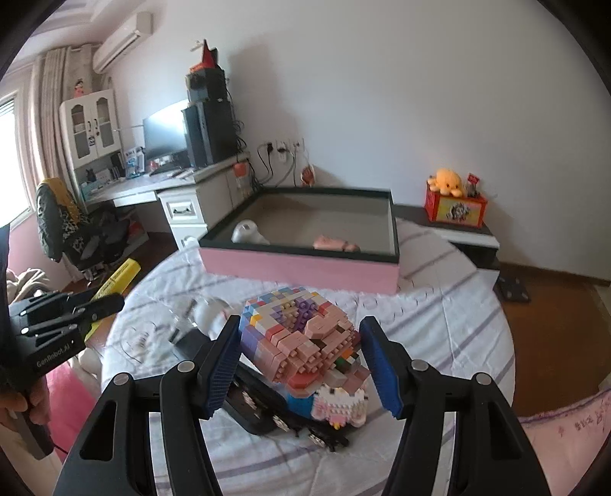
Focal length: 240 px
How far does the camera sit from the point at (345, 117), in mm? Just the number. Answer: 1090
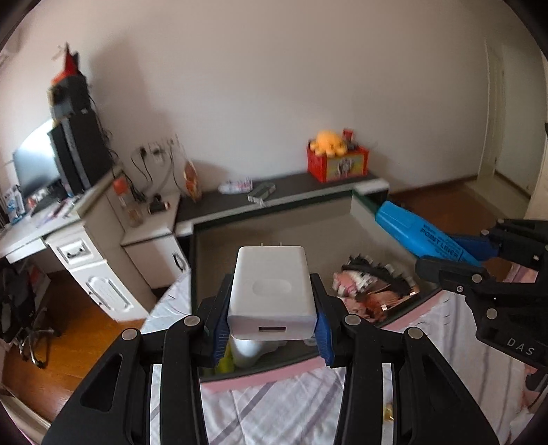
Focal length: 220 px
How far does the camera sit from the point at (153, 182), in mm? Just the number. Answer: 1076
